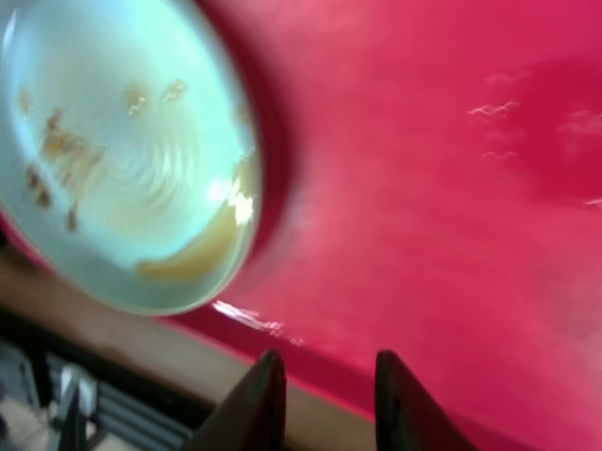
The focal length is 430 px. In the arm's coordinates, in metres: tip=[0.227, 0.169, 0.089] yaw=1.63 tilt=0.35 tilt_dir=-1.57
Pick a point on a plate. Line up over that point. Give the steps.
Plate: at (99, 101)
Spot straight below the gripper: (411, 205)
Offset right in the picture: about -0.161 m
Offset up in the picture: about 0.035 m
Picture right, in the arm's axes = (cos(yaw), sin(yaw)) = (cos(1.63), sin(1.63)) = (-0.059, 0.998)
Picture up, in the arm's axes = (-sin(yaw), cos(yaw)) = (-0.998, -0.059)
Move = offset right * picture right + offset up * picture up = -0.161 * (-0.059, 0.998) + 0.035 * (-0.998, -0.059) = (-0.025, -0.163) m
New position = tip + move = (0.227, 0.169) + (-0.025, -0.163) = (0.202, 0.006) m
Distance to move = sqrt((-0.025)^2 + (-0.163)^2) = 0.165 m
Lined up to begin with (within 0.02 m)? 0.165 >= 0.02, so no
